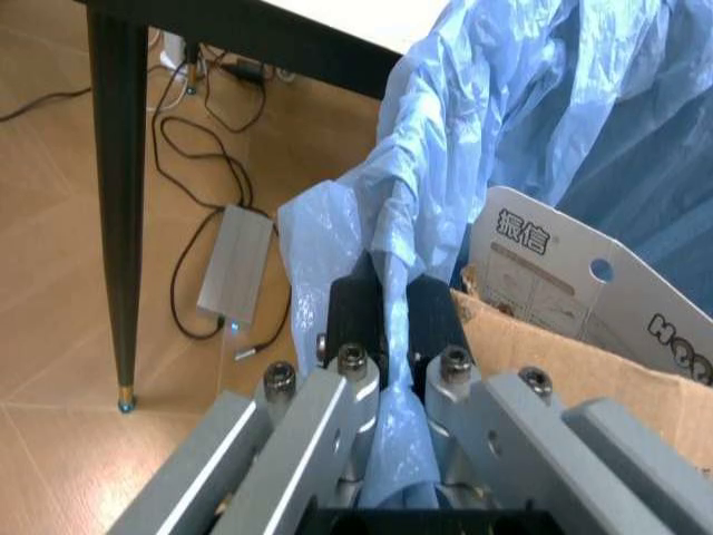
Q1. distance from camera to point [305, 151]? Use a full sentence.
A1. The estimated depth of point [305, 151] from the camera is 123.0 cm.

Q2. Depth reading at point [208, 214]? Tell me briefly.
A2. Looking through the camera, point [208, 214] is about 101.0 cm away.

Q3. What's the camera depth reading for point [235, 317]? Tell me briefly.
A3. By my estimate, point [235, 317] is 88.0 cm from the camera.

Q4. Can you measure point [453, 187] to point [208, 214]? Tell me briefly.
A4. The distance of point [453, 187] from point [208, 214] is about 98.1 cm.

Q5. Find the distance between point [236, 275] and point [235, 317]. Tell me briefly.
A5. As the crow flies, point [236, 275] to point [235, 317] is 8.7 cm.

